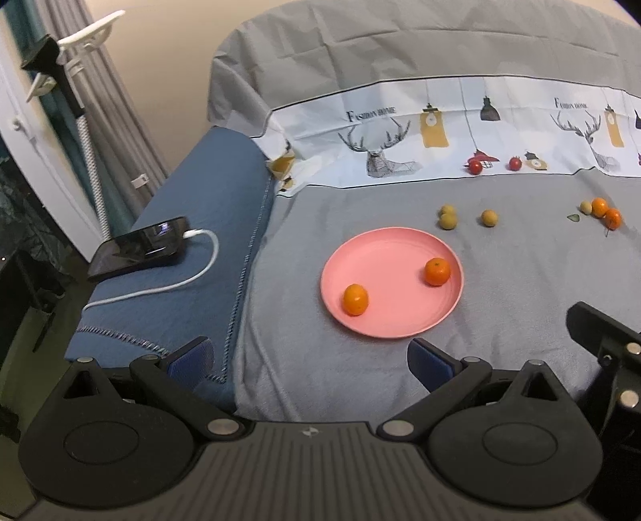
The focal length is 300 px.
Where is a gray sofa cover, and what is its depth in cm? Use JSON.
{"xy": [360, 380], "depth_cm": 33.4}
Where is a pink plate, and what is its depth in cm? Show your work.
Pixel: (384, 316)
Edge pixels: (319, 282), (464, 282)
Span in pixels = 464 - 319 = 145 px
True span ≈ 20.1 cm
Depth = focal length · true span / span in pixels = 300 · 20.1 / 145 = 41.6 cm
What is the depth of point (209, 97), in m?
0.66
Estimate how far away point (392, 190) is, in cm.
57.7
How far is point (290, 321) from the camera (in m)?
0.41
